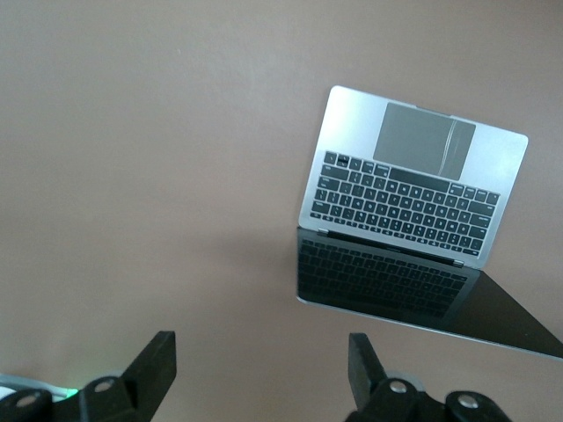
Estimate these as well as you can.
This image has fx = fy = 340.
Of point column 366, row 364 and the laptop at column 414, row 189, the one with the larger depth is the laptop at column 414, row 189.
